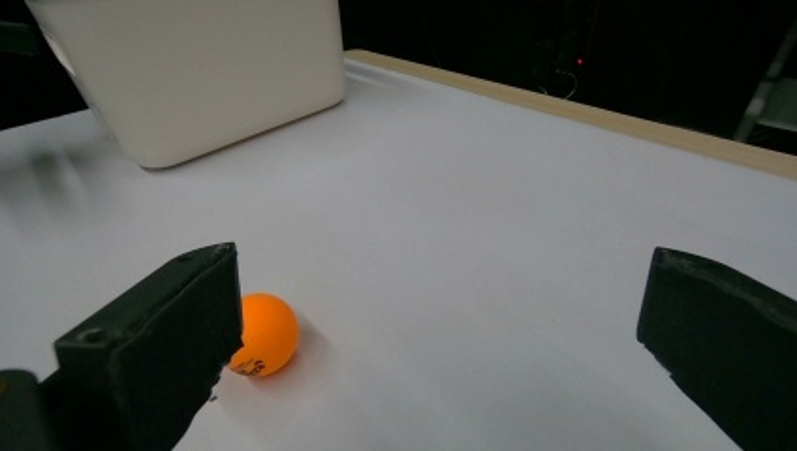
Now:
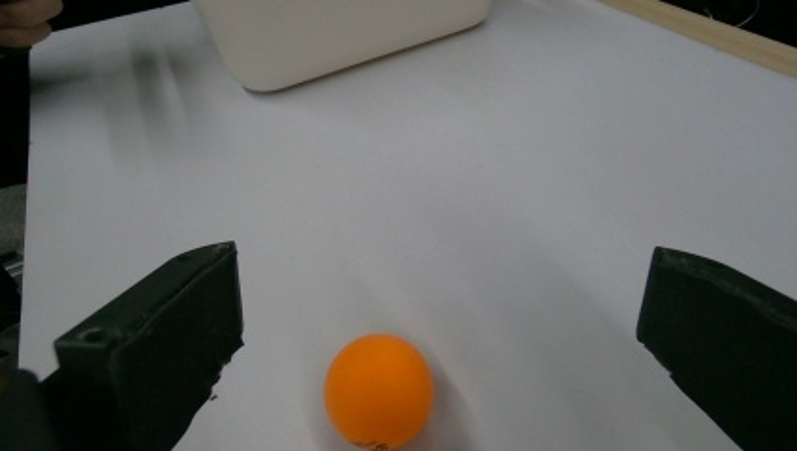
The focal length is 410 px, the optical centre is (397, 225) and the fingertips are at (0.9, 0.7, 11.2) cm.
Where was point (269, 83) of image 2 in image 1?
[166, 159]
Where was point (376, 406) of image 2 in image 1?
[253, 335]
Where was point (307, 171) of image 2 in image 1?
[201, 218]
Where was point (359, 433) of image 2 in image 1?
[243, 358]
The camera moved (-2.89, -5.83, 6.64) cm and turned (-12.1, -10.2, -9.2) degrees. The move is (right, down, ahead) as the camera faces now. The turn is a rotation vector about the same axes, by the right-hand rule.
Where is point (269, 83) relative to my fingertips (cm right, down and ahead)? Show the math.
In image 1: (166, 159)
Lens distortion: small
Corrected for the turn = (166, 159) rotated by (12.1, 10.2, 9.2) degrees = (263, 44)
Shift in y = 44 - 83 = -39 px
Pixels from centre = 44 - 225 = -181 px
Depth = (focal length * move down - pixels from centre * move ahead) / shift = (410 * (-5.83) - (-181) * 6.64) / (-39) = (-2390.3 - (-1201.84)) / (-39) = -1188.46 / (-39) = 30.5 cm
Right of the camera = (x - centre x) * depth / focal length = (269 - 397) * 30.5 / 410 = -9.5 cm
Down from the camera = (y - centre y) * depth / focal length = (83 - 225) * 30.5 / 410 = -10.6 cm
Offset = (right, down, depth) - fingertips = (-9.5, -10.6, 30.5) - (0.9, 0.7, 11.2) = (-10.4, -11.3, 19.3) cm
Between the fingers? no
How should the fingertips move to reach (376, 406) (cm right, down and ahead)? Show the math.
In image 1: (253, 335)
Lens distortion: small
Corrected for the turn = (253, 335) rotated by (12.1, 10.2, 9.2) degrees = (326, 226)
Shift in y = 226 - 406 = -180 px
Pixels from centre = 226 - 225 = 1 px
Depth = (focal length * move down - pixels from centre * move ahead) / shift = (410 * (-5.83) - 1 * 6.64) / (-180) = (-2390.3 - 6.64) / (-180) = -2396.94 / (-180) = 13.3 cm
Right of the camera = (x - centre x) * depth / focal length = (376 - 397) * 13.3 / 410 = -0.7 cm
Down from the camera = (y - centre y) * depth / focal length = (406 - 225) * 13.3 / 410 = 5.9 cm
Offset = (right, down, depth) - fingertips = (-0.7, 5.9, 13.3) - (0.9, 0.7, 11.2) = (-1.6, 5.2, 2.1) cm
Between the fingers? no
